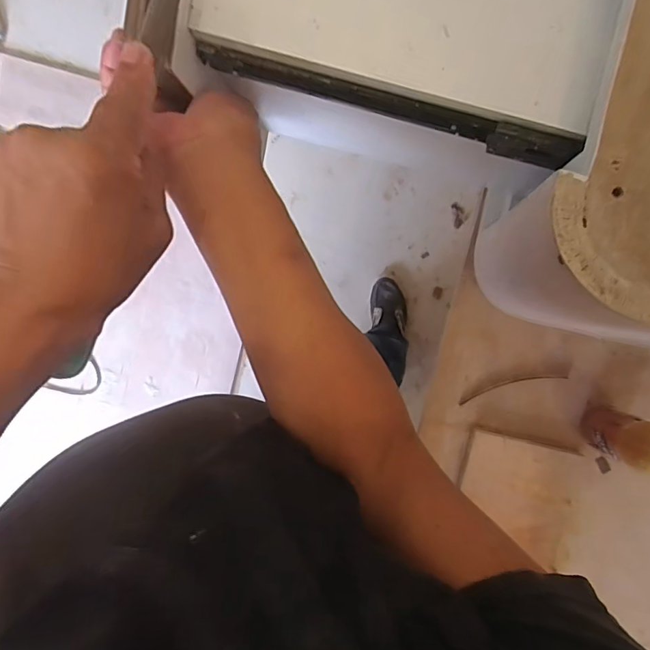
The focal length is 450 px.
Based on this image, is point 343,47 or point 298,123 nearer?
point 343,47

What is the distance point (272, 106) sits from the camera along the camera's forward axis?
4.099 ft

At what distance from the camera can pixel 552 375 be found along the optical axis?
1.683 ft

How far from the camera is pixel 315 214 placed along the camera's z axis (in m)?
1.326

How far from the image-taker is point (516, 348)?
52.2 cm

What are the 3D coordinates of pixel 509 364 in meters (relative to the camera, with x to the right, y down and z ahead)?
(0.228, 0.050, 0.521)

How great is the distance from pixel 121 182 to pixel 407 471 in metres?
0.227

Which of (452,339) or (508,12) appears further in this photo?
(452,339)

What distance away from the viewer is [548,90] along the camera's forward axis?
0.996ft

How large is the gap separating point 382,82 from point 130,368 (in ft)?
4.183

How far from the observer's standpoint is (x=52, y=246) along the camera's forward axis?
0.258m

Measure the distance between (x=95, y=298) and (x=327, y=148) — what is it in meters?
1.130

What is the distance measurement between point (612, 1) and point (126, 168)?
313mm

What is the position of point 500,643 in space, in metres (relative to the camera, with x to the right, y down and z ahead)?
(0.073, 0.134, 0.165)

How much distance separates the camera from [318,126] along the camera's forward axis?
4.218ft

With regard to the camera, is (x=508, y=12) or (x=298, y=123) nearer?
(x=508, y=12)

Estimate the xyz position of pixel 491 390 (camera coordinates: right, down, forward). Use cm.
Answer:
(20.6, 8.2, 52.2)

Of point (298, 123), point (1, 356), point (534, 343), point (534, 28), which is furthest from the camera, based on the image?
point (298, 123)

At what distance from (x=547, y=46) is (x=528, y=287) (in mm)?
191

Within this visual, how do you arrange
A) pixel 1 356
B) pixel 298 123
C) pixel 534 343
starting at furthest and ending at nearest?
pixel 298 123, pixel 534 343, pixel 1 356

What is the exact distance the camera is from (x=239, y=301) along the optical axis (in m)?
0.335

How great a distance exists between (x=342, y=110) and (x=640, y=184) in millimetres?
1106

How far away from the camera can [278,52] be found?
332mm
